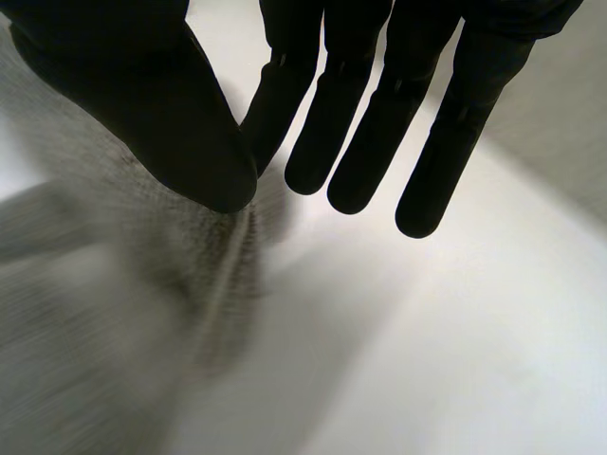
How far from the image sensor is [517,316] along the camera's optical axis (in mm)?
322

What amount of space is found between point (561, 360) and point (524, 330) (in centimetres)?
3.5

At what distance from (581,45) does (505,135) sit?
0.142 m

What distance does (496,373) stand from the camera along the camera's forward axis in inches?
10.78

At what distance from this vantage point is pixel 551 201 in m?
0.565

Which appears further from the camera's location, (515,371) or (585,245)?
(585,245)

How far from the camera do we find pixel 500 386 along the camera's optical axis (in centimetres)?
26.8

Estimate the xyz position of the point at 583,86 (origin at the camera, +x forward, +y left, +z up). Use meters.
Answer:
(0.503, -0.385, 0.187)

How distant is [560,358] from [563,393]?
33 mm

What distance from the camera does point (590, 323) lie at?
1.170 ft

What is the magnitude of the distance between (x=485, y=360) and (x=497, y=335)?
32mm

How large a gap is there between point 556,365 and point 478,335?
0.072 m

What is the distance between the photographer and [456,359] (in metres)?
0.270

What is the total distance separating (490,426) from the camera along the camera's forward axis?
0.245 m

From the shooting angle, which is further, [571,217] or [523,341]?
[571,217]

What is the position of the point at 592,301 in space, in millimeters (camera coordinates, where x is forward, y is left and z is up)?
(388, -307, -81)

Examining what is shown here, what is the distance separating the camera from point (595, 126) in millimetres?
510

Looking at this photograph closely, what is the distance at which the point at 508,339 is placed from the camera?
0.299 meters

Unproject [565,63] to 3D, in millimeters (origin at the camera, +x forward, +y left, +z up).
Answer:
(506, -364, 220)

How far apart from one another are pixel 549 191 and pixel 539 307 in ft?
1.014
